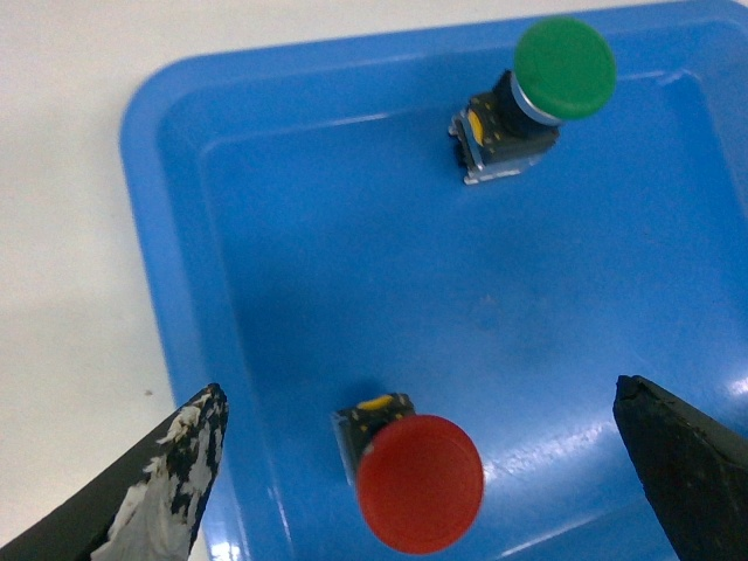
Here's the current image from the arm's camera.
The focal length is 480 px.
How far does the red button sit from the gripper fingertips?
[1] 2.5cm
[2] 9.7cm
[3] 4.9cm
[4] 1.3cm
3

